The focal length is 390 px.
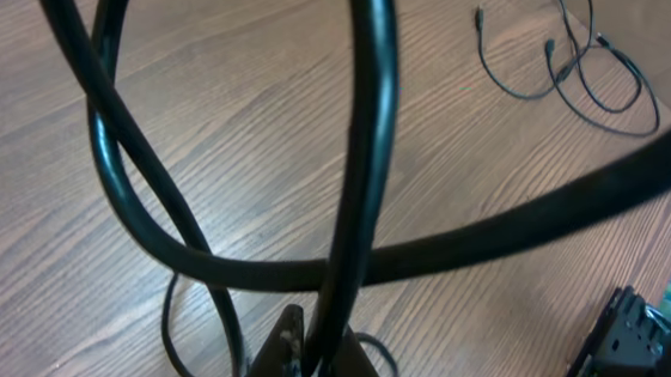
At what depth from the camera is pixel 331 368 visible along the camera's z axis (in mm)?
65

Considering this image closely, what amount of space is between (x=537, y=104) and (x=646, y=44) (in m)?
0.270

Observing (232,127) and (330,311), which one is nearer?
(330,311)

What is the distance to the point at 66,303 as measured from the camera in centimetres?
33.3

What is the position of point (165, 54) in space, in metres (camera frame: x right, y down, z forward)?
(-0.203, -0.160, 0.454)

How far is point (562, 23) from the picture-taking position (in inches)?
28.67

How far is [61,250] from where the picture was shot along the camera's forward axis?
346 millimetres

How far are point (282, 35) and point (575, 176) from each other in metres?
0.473

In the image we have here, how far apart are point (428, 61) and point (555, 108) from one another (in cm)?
22.7

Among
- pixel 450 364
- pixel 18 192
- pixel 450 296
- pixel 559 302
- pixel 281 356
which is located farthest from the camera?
pixel 559 302

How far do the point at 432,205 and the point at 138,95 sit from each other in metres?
0.370

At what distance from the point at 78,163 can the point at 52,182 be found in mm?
30

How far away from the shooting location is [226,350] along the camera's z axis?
35.9 centimetres

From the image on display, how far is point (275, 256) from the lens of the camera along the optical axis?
40.6 centimetres

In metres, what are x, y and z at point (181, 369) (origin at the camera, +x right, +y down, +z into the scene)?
(-0.139, 0.162, 0.341)

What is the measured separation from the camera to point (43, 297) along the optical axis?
1.078ft

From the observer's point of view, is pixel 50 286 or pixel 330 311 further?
pixel 50 286

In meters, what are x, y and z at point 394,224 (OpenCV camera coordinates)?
(0.069, 0.042, 0.464)

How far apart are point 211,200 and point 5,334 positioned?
0.205m

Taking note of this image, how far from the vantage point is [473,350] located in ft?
1.428

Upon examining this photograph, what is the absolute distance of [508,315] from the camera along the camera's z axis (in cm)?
46.6

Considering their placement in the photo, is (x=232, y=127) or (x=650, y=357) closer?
(x=232, y=127)

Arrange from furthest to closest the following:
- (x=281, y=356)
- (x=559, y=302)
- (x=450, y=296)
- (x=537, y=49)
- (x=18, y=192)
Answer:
(x=537, y=49), (x=559, y=302), (x=450, y=296), (x=18, y=192), (x=281, y=356)
